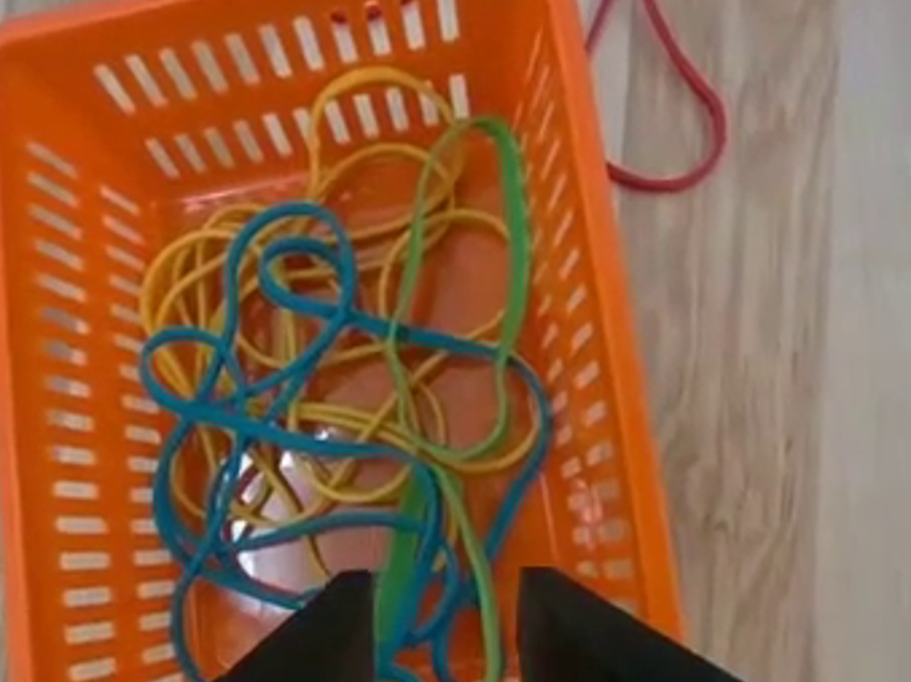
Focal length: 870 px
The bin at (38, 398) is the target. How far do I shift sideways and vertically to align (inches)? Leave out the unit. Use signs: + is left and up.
(2.9, 0.4)

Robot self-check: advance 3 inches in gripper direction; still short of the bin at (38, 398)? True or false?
False

